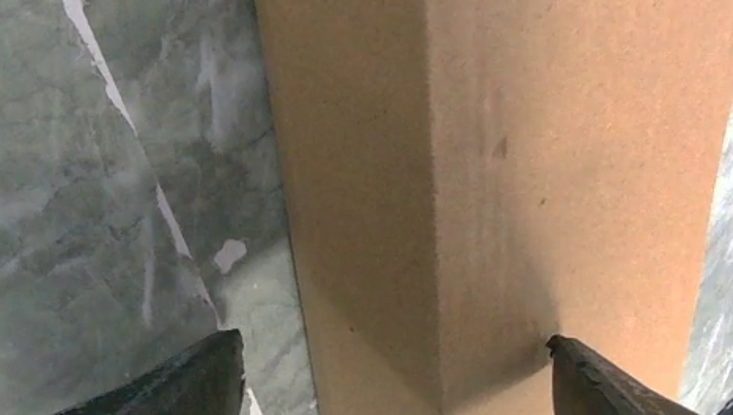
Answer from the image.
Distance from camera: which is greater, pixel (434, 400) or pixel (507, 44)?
Pixel (434, 400).
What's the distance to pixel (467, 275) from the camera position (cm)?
12.1 cm.
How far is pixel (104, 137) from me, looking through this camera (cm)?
12.9 cm.
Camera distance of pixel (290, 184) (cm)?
14.7 cm.
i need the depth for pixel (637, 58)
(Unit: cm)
12.8 cm.
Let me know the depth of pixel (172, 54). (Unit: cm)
13.1 cm.
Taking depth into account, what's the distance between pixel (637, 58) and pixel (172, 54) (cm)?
8.7 cm.
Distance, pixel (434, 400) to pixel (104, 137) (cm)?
7.9 cm.
